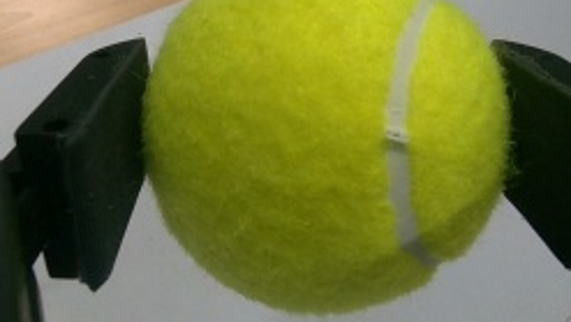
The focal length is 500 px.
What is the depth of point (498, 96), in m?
0.09
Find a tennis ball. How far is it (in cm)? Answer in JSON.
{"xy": [322, 123], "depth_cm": 7.7}
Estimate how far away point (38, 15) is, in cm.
35.3
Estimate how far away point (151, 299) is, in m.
0.22
